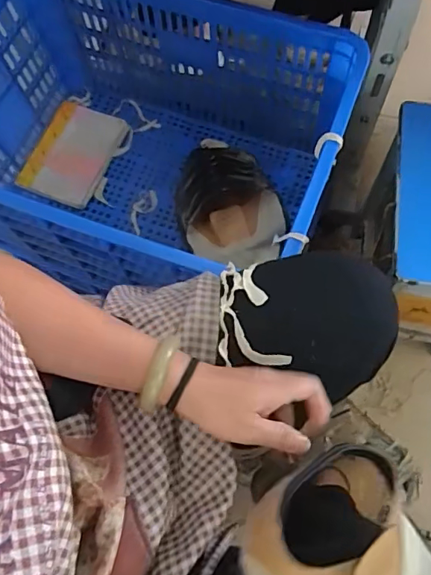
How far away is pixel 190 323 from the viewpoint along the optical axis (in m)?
0.466

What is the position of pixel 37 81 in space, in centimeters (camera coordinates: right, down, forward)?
(-32.8, -38.5, 90.5)

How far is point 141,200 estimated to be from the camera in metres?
0.936

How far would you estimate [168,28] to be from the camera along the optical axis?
0.794 metres

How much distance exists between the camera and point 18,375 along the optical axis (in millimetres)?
311

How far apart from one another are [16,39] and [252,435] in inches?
31.02

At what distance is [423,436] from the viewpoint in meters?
1.052

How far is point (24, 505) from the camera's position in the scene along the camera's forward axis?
0.271 metres

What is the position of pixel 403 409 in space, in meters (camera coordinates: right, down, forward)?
(0.416, 0.263, 1.080)

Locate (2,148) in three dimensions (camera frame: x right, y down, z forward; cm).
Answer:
(-37.9, -25.2, 88.2)

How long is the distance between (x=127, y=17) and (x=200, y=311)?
591 millimetres

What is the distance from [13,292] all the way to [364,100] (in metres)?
0.767

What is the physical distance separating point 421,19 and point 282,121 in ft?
3.294

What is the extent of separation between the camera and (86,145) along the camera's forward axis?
0.955 m

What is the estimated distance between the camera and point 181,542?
425mm

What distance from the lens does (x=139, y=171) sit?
96.4cm

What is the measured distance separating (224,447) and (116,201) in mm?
613
